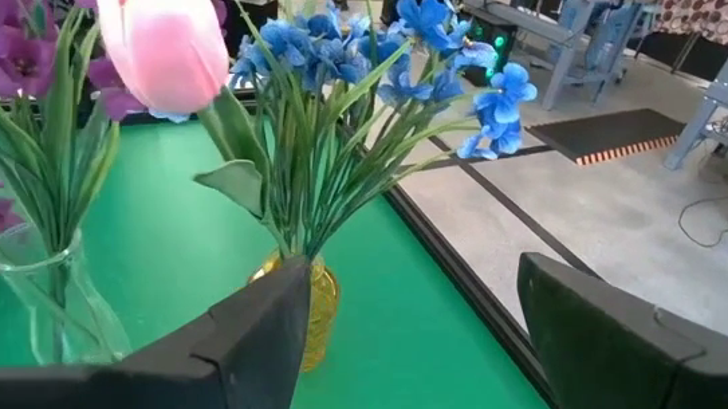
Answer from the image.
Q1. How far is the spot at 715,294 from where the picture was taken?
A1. 174.1 centimetres or so.

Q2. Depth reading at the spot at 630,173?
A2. The spot at 630,173 sits about 248.4 centimetres away.

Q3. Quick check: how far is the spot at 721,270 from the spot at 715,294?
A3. About 20.8 centimetres.

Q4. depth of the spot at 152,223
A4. About 48.7 centimetres from the camera.

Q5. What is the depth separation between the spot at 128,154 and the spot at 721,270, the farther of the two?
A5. by 129.0 centimetres

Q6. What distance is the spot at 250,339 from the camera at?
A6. Roughly 6.7 centimetres from the viewpoint.

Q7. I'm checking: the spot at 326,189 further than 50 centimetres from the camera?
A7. no

